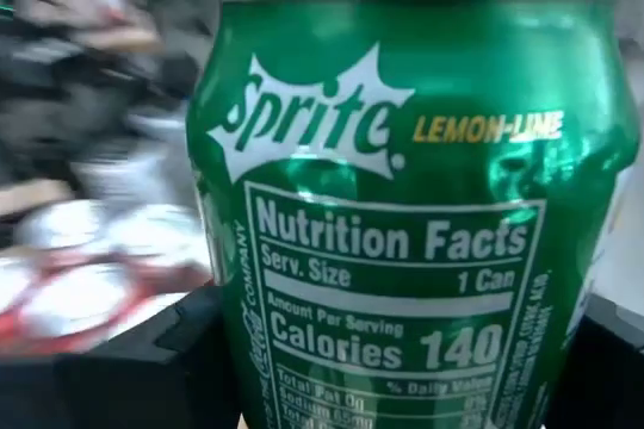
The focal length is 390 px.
Q: Could you estimate how far the can at (63, 231) is from the fingertips of the gripper? Spell it out.
A: Twenty-nine centimetres.
Q: In the picture from the camera on the wrist, what's the up/down difference between the green canned beverage at (413, 126) and the gripper's direction line? Spell it out.
A: Up five centimetres.
